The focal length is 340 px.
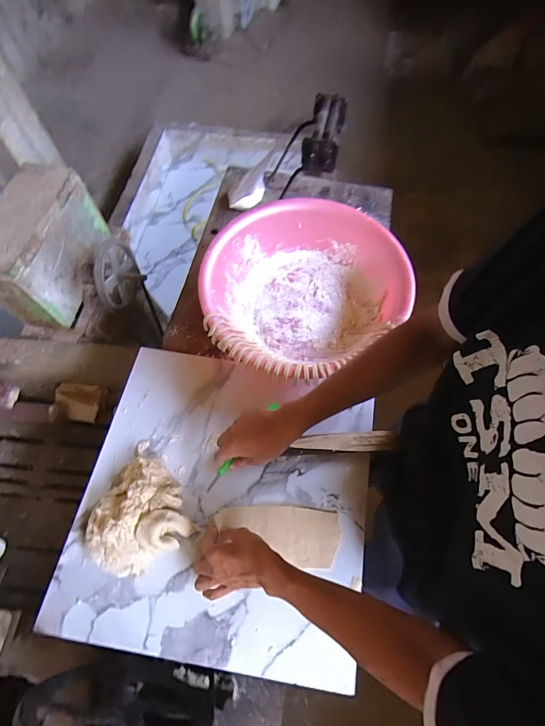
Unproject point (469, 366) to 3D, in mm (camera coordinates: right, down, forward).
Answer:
(199, 3, 335)

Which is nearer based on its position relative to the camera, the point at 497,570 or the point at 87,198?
the point at 497,570

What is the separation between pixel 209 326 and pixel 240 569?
0.400 meters

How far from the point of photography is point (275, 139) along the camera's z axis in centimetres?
196.9

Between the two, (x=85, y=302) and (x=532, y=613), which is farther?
(x=85, y=302)

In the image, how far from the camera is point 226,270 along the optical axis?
750 millimetres

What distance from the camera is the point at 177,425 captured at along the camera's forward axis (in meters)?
0.677

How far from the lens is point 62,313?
93.3 cm

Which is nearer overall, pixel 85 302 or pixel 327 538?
pixel 327 538

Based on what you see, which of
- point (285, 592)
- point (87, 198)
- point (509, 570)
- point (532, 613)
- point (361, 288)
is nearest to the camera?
point (532, 613)

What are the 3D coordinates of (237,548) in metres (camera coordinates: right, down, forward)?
(-0.050, 0.272, 0.512)

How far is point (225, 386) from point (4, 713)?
74.9 centimetres

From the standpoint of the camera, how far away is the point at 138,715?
495mm

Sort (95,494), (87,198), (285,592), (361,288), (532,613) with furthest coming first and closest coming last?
(87,198) > (361,288) > (95,494) > (285,592) > (532,613)

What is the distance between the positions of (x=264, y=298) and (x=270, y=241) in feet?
0.447

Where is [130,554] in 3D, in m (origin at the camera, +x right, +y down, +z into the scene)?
(-0.220, 0.298, 0.551)

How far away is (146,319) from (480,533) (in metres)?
1.161

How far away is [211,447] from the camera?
65.2cm

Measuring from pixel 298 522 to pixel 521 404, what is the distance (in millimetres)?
431

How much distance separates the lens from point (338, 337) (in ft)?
2.437

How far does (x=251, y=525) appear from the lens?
0.591 metres

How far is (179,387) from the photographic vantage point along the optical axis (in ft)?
2.315

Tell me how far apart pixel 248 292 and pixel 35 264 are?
1.641 ft
